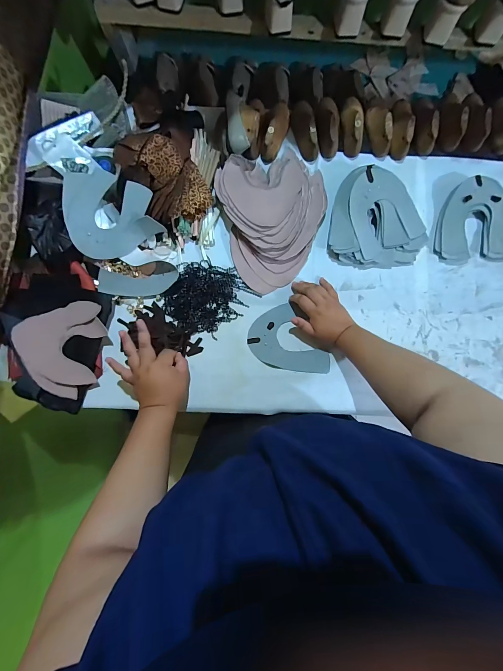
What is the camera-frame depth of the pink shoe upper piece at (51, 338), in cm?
58.5
